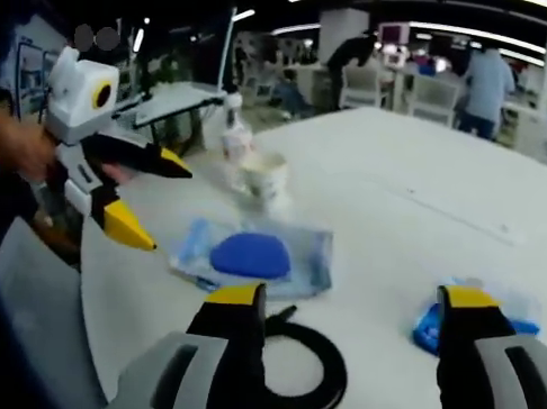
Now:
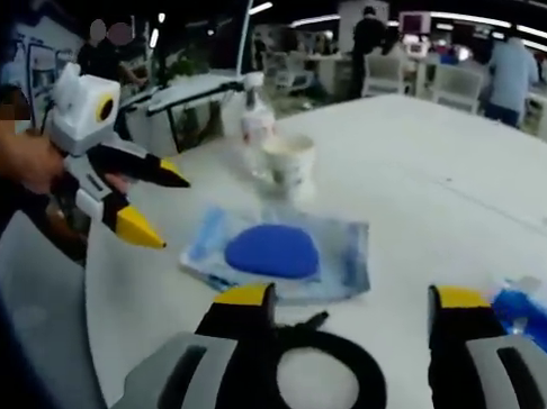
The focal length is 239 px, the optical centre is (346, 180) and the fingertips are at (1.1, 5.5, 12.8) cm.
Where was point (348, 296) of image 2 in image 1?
[314, 293]
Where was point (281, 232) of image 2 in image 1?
[258, 239]
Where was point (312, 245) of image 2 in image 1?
[284, 251]
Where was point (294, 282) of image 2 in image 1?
[269, 282]
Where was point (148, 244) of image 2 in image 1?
[138, 245]
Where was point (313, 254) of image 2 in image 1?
[285, 258]
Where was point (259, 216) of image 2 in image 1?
[238, 225]
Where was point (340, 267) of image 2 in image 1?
[308, 269]
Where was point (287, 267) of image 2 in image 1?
[263, 270]
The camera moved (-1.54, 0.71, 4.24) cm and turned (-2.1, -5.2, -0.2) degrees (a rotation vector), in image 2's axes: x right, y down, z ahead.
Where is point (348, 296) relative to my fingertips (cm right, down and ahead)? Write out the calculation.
Match in image 1: (314, 293)
Lens distortion: too large to triangulate
Depth by eye ~ 20.4 cm
Right of the camera ~ 0.2 cm
Down from the camera ~ 10.8 cm
Offset = (right, down, depth) - fingertips = (0.2, 10.8, 20.4) - (1.1, 5.5, 12.8) = (-0.9, 5.3, 7.6) cm
Between the fingers? no
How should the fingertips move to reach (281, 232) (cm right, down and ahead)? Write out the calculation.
Match in image 1: (258, 239)
Lens distortion: small
Corrected for the turn = (258, 239) rotated by (2.1, 5.2, 0.2) degrees = (282, 228)
Shift in y = 228 - 232 = -4 px, too small to triangulate
Depth by eye ~ 27.2 cm
Right of the camera ~ -7.7 cm
Down from the camera ~ 6.1 cm
Offset = (right, down, depth) - fingertips = (-7.7, 6.1, 27.2) - (1.1, 5.5, 12.8) = (-8.8, 0.6, 14.4) cm
Between the fingers? no
